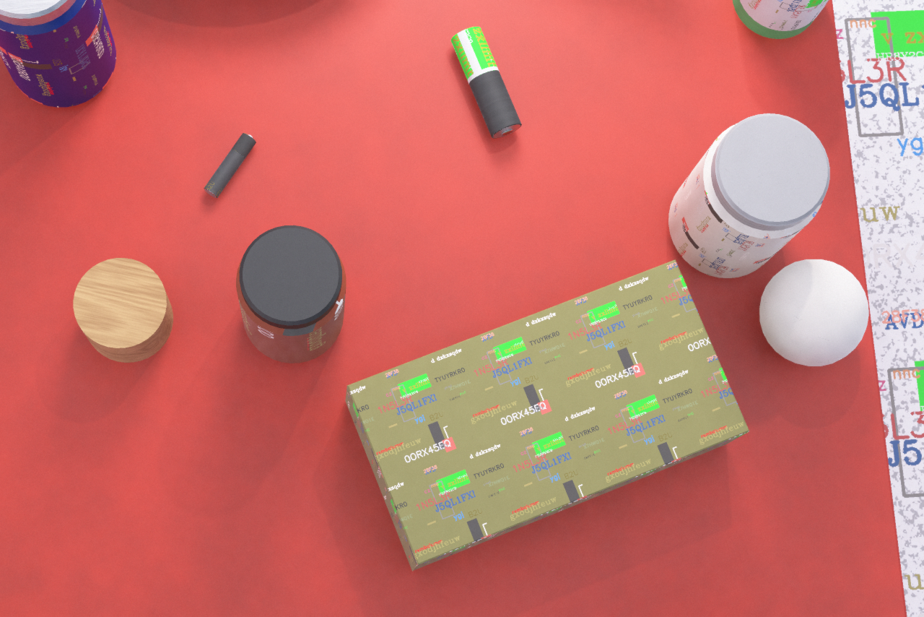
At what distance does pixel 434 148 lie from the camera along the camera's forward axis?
3.681ft

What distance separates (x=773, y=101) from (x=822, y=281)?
150 mm

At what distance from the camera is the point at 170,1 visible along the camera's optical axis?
3.701 feet

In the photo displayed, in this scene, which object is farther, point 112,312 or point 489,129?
point 489,129

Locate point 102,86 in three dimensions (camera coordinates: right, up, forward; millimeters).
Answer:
(-227, 140, 1101)

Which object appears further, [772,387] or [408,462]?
[772,387]

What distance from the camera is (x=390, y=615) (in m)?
1.059

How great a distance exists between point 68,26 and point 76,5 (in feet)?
0.045

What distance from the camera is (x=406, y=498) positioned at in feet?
3.326

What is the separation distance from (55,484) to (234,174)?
0.223m

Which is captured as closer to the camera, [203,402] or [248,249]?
[248,249]

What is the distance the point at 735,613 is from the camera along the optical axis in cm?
107.7

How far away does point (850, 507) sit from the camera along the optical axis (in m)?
1.096

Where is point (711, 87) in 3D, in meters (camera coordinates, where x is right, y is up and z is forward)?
(0.164, 0.145, 1.146)

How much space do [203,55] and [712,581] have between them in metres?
0.463

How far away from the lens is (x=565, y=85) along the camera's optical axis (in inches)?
44.81

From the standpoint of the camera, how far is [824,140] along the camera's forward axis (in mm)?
1145
